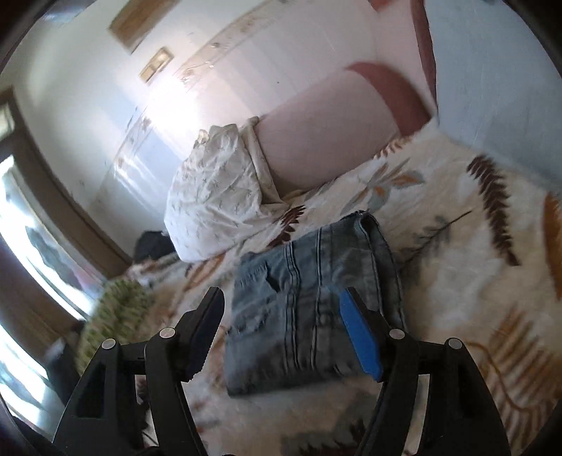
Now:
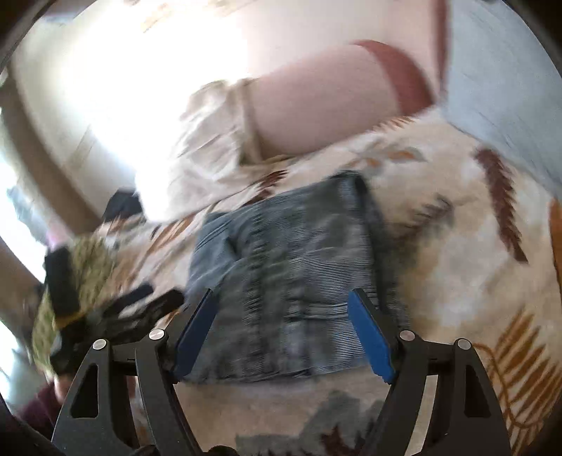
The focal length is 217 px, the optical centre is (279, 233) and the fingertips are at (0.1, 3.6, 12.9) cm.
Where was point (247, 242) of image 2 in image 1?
[284, 278]
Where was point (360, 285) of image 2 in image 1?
[371, 305]
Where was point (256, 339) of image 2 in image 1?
[291, 343]
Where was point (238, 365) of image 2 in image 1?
[276, 365]
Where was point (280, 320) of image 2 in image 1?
[310, 329]
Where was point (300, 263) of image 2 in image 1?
[327, 290]
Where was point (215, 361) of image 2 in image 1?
[257, 364]
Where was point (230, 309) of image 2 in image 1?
[270, 326]
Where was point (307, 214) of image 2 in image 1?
[331, 250]
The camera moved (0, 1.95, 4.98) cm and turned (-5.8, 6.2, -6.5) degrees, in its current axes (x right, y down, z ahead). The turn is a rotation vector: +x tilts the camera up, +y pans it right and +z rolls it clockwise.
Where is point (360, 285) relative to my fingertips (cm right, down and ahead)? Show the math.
Same point in image 1: (371, 305)
Lens distortion: too large to triangulate
Estimated depth ~ 14.4 cm
Right of the camera ~ 5.8 cm
Down from the camera ~ 3.7 cm
Offset = (right, down, depth) - fingertips = (5.8, 3.7, 14.4) - (0.1, 3.6, 12.9) = (5.7, 0.1, 1.5) cm
Would closing now pinch that exact spot? no
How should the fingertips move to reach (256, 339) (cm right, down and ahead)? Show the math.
Same point in image 1: (291, 343)
Lens distortion: too large to triangulate
Estimated depth ~ 14.1 cm
Right of the camera ~ -1.6 cm
Down from the camera ~ 7.6 cm
Offset = (right, down, depth) - fingertips = (-1.6, 7.6, 14.1) - (0.1, 3.6, 12.9) = (-1.7, 4.0, 1.2) cm
Would closing now pinch that exact spot? no
